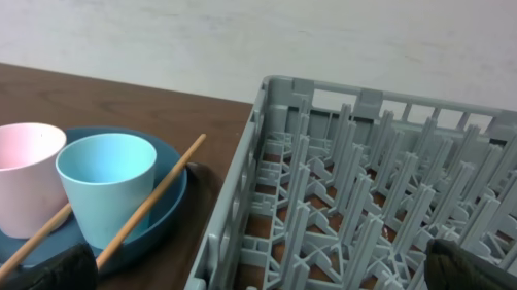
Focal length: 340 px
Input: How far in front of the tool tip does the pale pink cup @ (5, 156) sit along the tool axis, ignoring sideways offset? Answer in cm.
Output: 18.7 centimetres
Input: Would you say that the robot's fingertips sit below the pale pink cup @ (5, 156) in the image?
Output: yes
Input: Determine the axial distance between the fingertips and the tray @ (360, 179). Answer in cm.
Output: 17.2 centimetres
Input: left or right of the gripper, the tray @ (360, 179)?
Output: right
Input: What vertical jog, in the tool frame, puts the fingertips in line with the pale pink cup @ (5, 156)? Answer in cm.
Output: down 5.5 centimetres
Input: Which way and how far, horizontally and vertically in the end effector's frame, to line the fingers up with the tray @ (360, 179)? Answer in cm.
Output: right 8.9 centimetres and down 6.8 centimetres
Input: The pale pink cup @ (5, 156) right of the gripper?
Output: no
